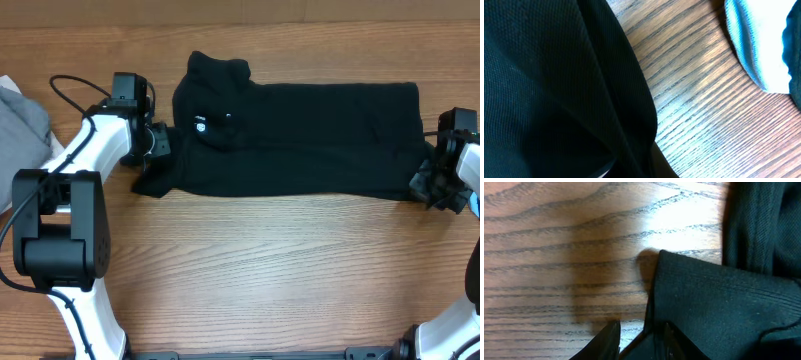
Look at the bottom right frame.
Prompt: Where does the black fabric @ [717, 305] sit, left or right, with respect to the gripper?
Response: right

